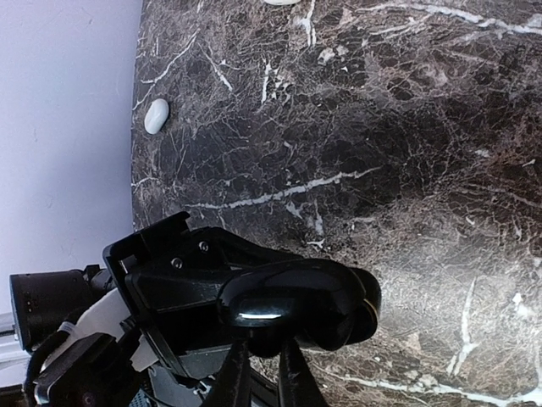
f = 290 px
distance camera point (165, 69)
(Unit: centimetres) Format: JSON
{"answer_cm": 42.0}
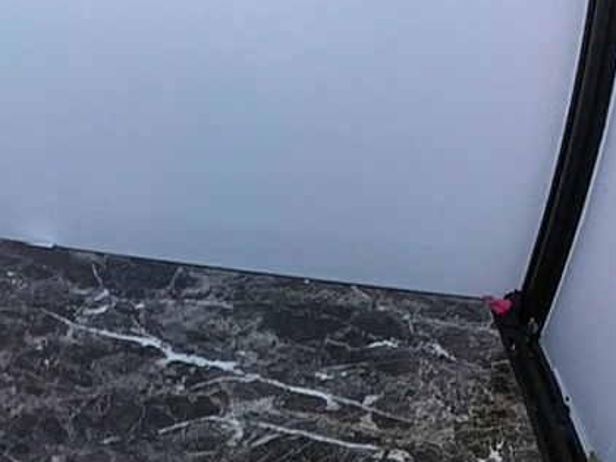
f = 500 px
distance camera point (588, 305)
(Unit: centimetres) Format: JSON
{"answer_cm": 41.4}
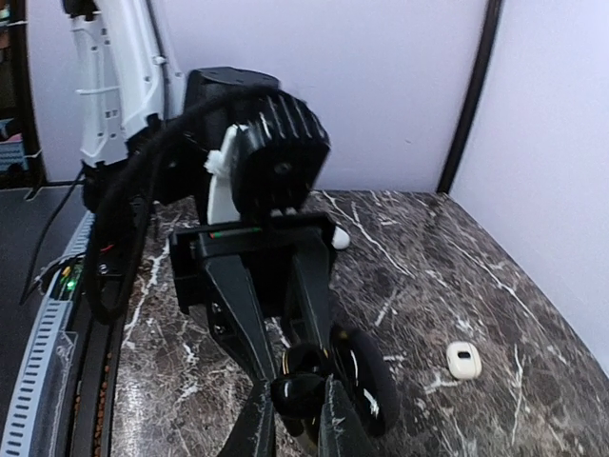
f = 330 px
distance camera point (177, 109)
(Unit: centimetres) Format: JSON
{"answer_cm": 26.8}
